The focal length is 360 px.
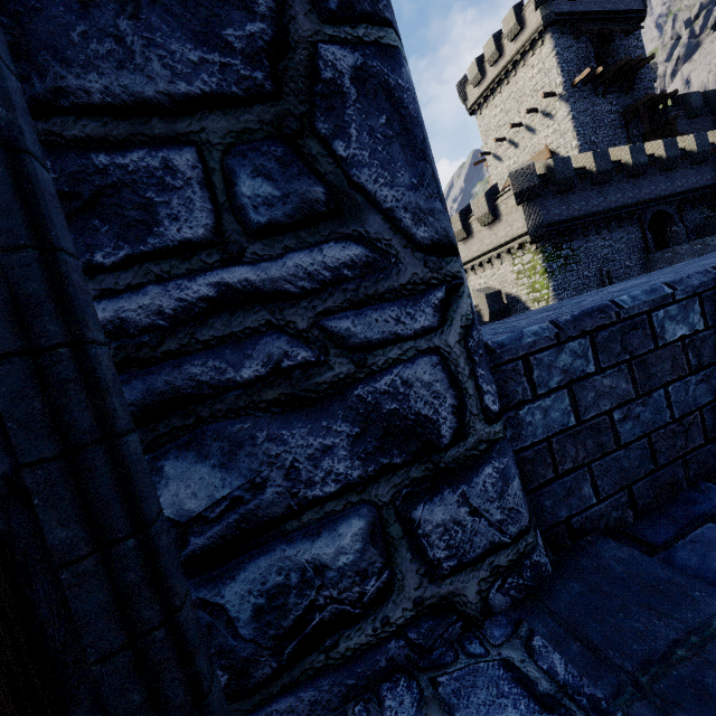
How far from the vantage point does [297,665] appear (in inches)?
44.6

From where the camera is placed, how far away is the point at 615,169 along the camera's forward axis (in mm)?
22031

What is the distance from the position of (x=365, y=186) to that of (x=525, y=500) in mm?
1375

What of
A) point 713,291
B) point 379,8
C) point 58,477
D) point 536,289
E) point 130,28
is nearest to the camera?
point 58,477

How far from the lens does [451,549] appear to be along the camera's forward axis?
129 cm

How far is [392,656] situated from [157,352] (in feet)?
4.17

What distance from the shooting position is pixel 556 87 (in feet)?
92.7

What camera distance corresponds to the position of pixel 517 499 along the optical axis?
4.61 feet

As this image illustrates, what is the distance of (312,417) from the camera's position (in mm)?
1168

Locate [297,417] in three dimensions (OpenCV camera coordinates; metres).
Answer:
(-0.20, 0.19, 1.15)

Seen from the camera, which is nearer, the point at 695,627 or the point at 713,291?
the point at 695,627

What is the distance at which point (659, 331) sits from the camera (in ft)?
5.80

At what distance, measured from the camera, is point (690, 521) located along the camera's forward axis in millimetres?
1590

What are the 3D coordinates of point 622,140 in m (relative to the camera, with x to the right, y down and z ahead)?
(21.57, -17.74, 29.19)

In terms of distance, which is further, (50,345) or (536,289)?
(536,289)

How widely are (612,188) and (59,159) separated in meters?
28.5

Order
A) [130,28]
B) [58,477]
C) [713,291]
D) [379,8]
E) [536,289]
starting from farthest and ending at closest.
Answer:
[536,289] > [713,291] > [379,8] > [130,28] > [58,477]

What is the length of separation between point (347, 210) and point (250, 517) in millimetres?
1042

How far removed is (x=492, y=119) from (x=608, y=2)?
34.6 ft

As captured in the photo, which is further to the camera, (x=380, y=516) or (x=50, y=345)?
(x=380, y=516)

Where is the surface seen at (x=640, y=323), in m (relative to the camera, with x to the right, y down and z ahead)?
(1.37, -0.17, 1.73)

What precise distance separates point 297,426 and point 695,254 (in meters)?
28.4

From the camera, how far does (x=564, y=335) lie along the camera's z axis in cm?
160
